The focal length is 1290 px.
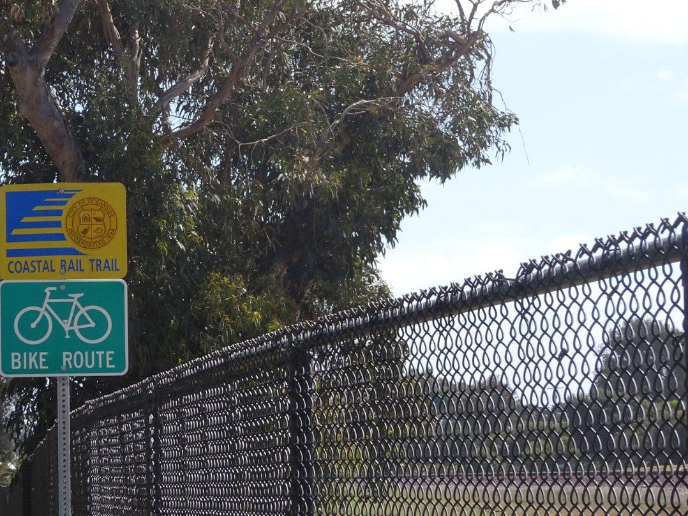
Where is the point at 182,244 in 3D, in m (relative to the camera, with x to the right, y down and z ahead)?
(-2.51, -0.21, 19.98)

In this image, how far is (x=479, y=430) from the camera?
9.11 feet

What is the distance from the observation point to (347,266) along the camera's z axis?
2377cm

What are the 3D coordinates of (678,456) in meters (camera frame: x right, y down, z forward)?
(0.54, 0.32, 2.13)

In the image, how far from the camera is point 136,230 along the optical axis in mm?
19559

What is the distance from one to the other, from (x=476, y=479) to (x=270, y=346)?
5.02 ft

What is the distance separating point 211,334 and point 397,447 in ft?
55.5

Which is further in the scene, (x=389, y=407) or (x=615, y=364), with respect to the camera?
(x=389, y=407)

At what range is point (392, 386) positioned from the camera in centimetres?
335

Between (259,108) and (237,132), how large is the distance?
4.09ft

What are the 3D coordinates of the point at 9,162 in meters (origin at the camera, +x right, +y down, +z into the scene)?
(-5.64, -1.61, 21.45)

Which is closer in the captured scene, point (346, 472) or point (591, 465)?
point (591, 465)

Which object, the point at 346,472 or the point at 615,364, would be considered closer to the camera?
the point at 615,364

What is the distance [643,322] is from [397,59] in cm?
2209

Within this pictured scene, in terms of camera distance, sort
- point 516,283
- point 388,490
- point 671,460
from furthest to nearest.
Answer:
1. point 388,490
2. point 516,283
3. point 671,460

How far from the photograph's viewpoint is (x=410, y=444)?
3.17 metres

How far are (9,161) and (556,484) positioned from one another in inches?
787

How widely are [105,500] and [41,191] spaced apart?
8.65 ft

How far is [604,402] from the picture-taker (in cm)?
236

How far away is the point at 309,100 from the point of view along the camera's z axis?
22.0 meters

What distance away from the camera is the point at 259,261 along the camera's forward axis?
23.8 meters

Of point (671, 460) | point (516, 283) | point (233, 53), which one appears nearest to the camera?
point (671, 460)

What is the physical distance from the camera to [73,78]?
71.9ft
